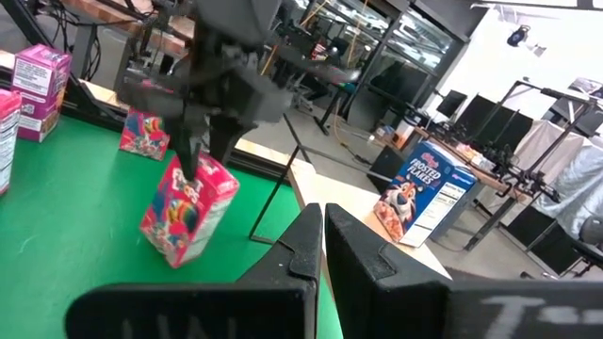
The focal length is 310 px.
Estimate depth: the spot at pixel (126,191). Measure in feet. Answer: The depth is 1.5 feet.
For this image, determine the depth of the spot at pixel (560,256). Measure in feet. Answer: Its depth is about 11.9 feet.
How far is the spot at pixel (341,13) from the spot at pixel (503,57), in feet? Answer: Best guess: 8.0 feet.
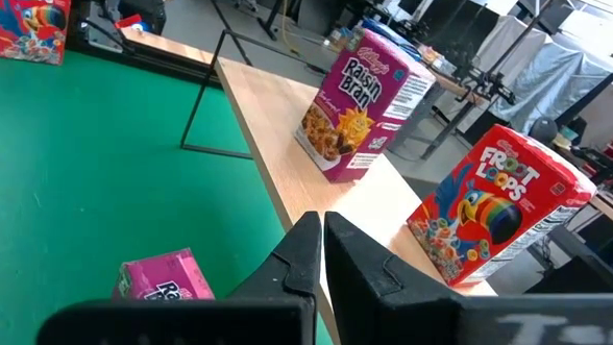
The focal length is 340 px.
Estimate depth: the spot at pixel (552,130). Measure in feet. Answer: The depth is 11.0 feet.
For this image, determine the depth of the spot at pixel (425,195). Measure in feet. Answer: Its depth is about 9.3 feet.
How far is the spot at pixel (16,142) from the spot at pixel (14,45), in feet? Answer: Best guess: 0.6 feet.
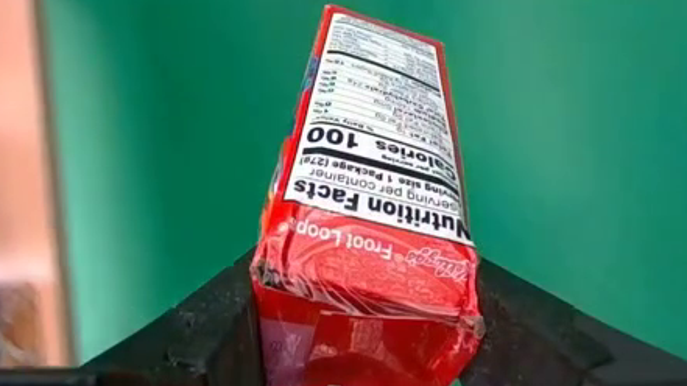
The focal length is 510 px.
Estimate depth: the spot at pixel (656,3). Measure in feet. Answer: The depth is 1.0 feet.
For this image, determine the depth of the spot at pixel (665,22). Measure in feet. Answer: Its depth is about 1.0 feet.
How far is the spot at pixel (637,13) from the spot at pixel (30,73), in feet? Answer: Best guess: 1.2 feet.
